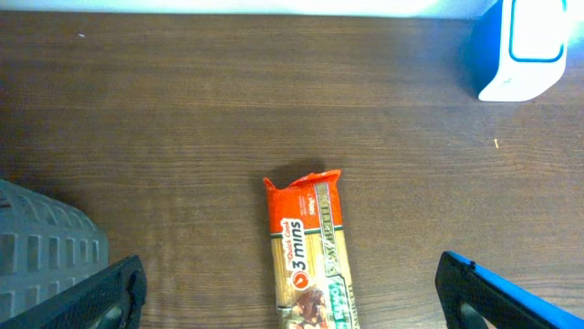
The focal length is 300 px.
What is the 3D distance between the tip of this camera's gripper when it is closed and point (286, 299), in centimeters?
24.3

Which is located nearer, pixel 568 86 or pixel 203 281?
pixel 203 281

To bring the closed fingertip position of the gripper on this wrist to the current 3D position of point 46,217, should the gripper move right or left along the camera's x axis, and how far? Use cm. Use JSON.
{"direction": "left", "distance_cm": 19.4}

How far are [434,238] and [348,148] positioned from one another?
0.519 ft

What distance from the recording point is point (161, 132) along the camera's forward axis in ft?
1.253

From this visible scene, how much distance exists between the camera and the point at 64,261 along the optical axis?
0.800 ft

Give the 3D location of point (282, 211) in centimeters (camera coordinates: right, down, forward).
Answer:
(-1.2, 5.2, 33.3)

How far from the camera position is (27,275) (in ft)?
0.653

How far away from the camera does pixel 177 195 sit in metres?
0.363

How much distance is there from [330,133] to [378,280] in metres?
0.192

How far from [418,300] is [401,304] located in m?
0.021

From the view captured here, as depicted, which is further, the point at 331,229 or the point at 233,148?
the point at 233,148

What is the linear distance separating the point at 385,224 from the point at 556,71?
29.4cm

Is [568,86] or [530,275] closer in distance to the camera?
[530,275]

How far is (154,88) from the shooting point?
39.7 centimetres

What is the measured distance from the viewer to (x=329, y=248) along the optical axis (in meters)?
0.326

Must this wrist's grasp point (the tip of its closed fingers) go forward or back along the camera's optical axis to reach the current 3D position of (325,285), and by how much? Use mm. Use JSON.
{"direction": "forward", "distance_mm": 220}

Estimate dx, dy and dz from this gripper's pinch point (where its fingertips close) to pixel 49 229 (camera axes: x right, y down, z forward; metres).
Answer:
(-0.189, 0.017, 0.133)

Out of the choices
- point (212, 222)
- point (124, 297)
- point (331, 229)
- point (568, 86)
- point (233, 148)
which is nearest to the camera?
point (124, 297)

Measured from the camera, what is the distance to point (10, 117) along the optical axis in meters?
0.373

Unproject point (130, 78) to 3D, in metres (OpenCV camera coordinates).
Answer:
(-0.220, -0.118, 0.398)

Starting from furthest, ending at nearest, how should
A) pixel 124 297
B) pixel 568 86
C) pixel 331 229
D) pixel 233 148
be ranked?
pixel 568 86
pixel 233 148
pixel 331 229
pixel 124 297

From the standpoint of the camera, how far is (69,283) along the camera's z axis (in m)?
0.249

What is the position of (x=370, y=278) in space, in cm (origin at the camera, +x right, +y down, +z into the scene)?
(9.2, 13.5, 35.4)

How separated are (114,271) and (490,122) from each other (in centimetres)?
48.3

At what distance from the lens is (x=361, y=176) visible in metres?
0.386

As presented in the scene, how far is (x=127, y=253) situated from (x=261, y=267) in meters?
0.156
